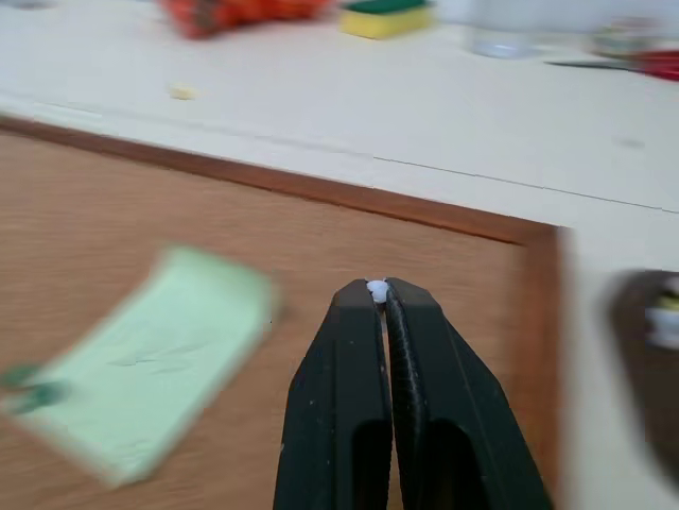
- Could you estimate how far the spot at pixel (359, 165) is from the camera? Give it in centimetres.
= 25.6
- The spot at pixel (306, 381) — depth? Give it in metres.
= 0.066
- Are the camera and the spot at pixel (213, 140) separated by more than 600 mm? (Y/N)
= N
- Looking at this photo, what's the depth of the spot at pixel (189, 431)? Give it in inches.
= 4.5
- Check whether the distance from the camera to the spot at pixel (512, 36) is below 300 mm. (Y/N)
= N
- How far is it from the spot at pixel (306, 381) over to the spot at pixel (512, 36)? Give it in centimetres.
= 47.6
